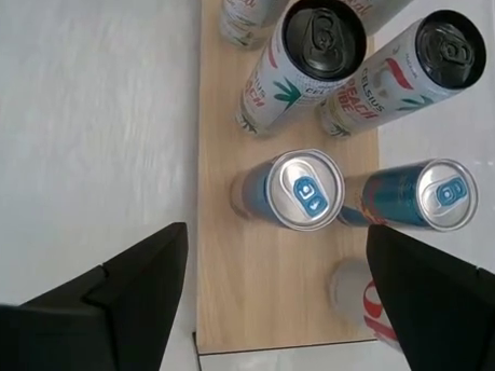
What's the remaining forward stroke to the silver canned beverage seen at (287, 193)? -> 107 millimeters
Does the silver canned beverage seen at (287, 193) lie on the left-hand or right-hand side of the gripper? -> right
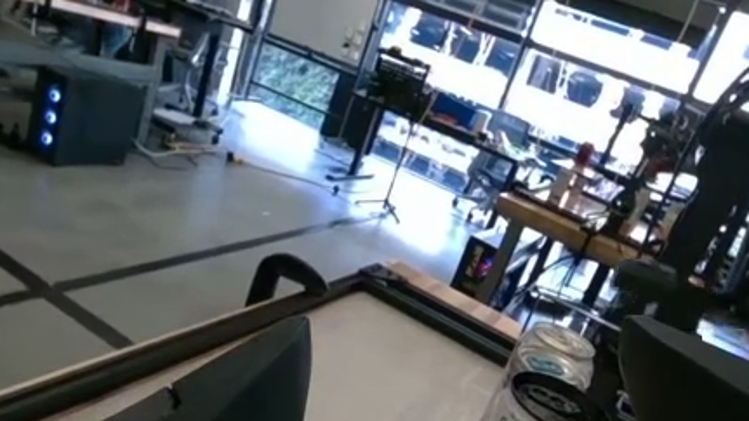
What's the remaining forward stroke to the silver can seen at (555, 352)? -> 271 millimeters
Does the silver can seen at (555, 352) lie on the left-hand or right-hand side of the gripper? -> right
